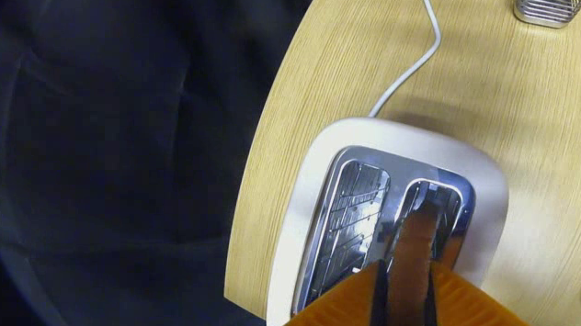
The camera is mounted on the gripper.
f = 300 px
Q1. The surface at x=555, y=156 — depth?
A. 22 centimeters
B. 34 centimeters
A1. A. 22 centimeters

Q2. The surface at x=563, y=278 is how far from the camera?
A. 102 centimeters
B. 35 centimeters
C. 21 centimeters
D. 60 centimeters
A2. C. 21 centimeters

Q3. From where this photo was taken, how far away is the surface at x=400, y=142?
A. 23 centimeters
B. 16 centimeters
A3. B. 16 centimeters

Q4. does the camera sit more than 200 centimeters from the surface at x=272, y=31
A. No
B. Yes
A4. A. No

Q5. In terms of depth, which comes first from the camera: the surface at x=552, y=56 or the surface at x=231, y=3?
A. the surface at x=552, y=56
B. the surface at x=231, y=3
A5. A. the surface at x=552, y=56

